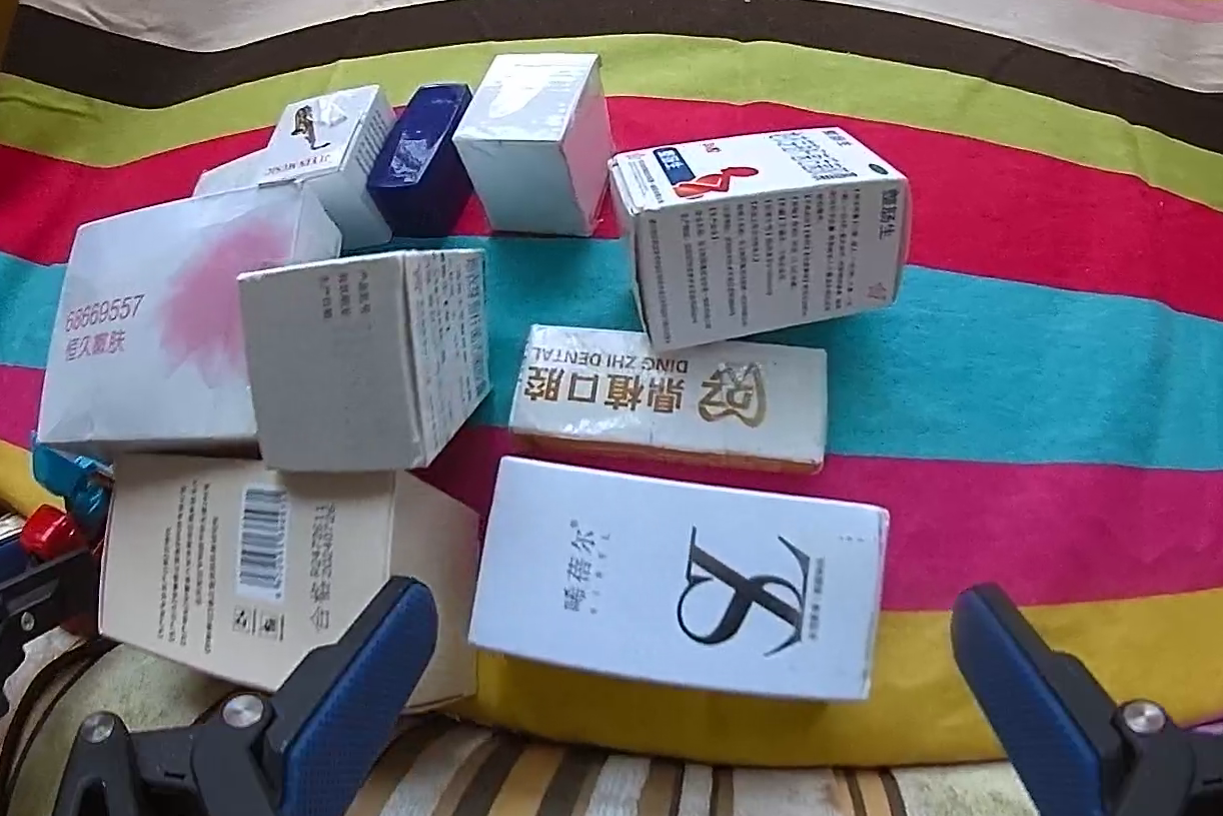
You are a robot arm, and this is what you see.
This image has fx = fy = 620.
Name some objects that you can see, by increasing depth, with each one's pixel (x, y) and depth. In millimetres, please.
beige box: [234, 570], 101 mm
white box: [377, 361], 102 mm
white box: [729, 237], 136 mm
white box: [533, 141], 147 mm
white box: [764, 406], 151 mm
white box: [331, 143], 154 mm
dark blue box: [418, 181], 165 mm

